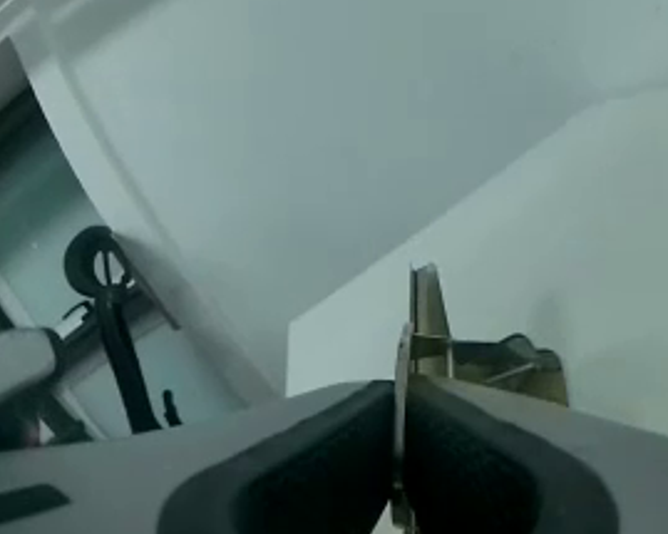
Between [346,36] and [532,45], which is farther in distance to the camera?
[346,36]

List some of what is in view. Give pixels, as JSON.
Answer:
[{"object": "clip", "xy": [423, 321]}]

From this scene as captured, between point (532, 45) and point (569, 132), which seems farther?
point (532, 45)

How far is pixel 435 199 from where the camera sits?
1.13 metres

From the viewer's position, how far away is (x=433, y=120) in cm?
105.2

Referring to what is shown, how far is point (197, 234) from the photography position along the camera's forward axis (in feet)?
3.61

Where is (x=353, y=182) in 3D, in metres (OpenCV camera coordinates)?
(0.056, -0.250, 1.100)

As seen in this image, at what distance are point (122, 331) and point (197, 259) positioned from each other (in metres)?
0.35

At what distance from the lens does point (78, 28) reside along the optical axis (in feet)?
3.08

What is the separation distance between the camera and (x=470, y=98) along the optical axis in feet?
2.99

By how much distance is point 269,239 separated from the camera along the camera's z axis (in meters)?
1.12

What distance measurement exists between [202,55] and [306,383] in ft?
3.35

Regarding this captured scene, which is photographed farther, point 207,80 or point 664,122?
point 207,80

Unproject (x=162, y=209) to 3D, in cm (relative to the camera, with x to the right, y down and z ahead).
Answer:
(-50.6, -15.3, 107.7)

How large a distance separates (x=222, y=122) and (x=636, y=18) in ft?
3.37

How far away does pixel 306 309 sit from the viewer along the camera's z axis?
1.17m

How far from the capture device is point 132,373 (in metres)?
0.83

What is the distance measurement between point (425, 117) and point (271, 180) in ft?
1.65
